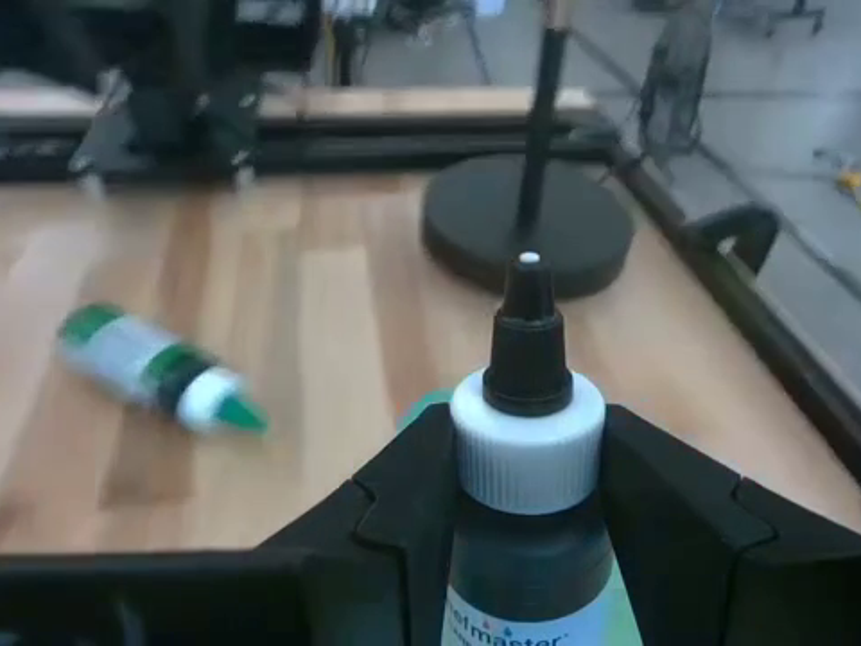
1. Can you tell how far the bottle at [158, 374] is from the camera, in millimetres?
271 mm.
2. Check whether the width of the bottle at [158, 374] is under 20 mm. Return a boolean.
False
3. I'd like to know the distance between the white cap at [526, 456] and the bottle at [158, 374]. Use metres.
0.238 m.
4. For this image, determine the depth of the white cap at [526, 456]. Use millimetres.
91 mm.
